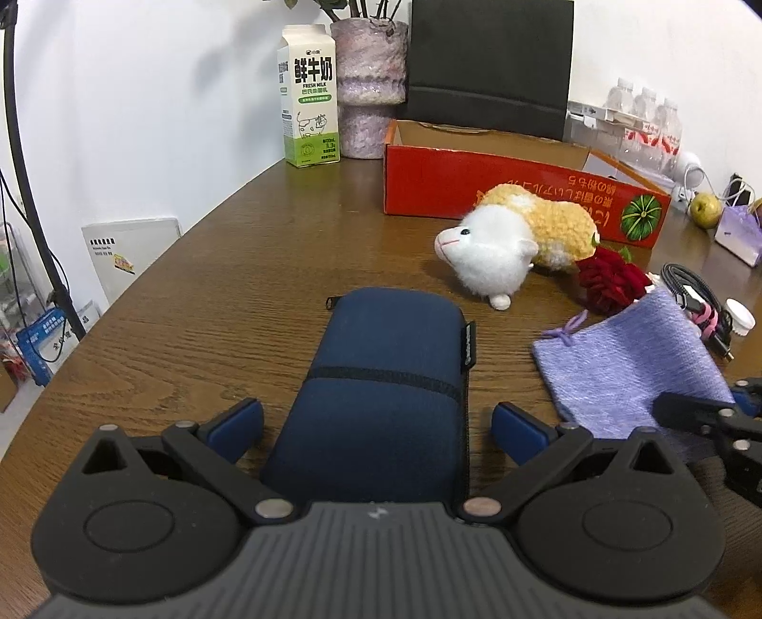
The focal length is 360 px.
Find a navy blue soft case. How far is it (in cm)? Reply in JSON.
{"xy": [376, 424], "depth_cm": 12.1}
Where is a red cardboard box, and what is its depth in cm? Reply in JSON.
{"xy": [437, 170], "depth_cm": 30.4}
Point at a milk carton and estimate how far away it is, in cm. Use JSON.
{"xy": [308, 48], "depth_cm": 39.1}
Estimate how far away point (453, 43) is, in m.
0.41
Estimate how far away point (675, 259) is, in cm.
31.4
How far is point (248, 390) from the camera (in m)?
0.17
